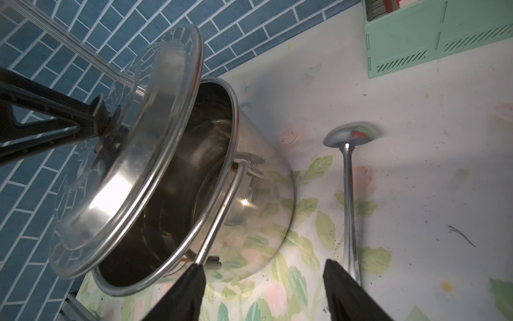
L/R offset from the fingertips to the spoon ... right: 5.4 in
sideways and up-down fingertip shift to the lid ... left: 4.7 in; up: 0.9 in
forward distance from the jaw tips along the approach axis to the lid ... 2.7 in
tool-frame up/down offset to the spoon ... up: 0.2 in
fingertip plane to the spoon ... 8.0 in
